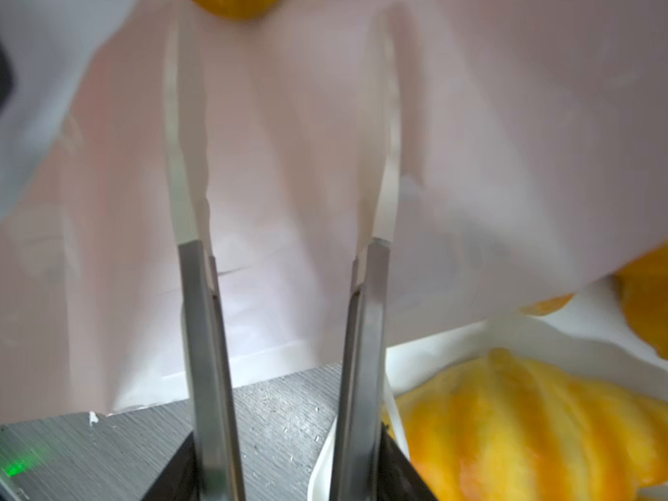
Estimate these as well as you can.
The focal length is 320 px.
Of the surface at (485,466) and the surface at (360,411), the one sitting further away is the surface at (485,466).
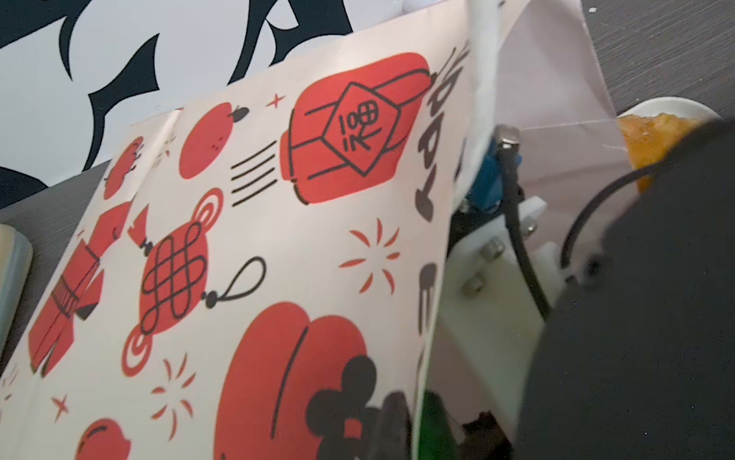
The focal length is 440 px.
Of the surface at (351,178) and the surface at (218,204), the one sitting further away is the surface at (218,204).
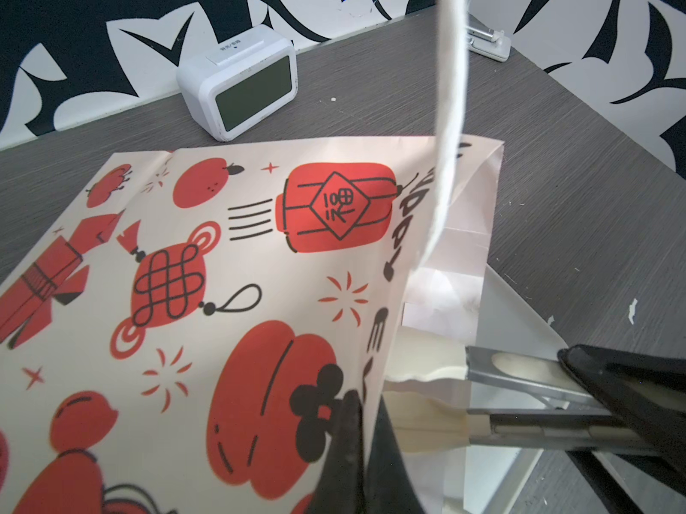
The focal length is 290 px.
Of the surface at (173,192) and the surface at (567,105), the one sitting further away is the surface at (567,105).
